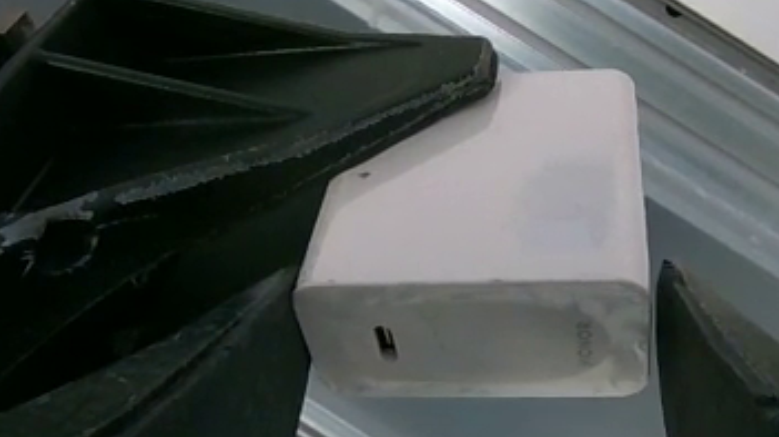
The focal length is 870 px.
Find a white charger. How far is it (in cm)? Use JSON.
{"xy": [496, 227], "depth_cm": 14.1}
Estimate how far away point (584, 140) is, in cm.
15.9
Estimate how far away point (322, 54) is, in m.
0.174
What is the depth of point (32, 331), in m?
0.125
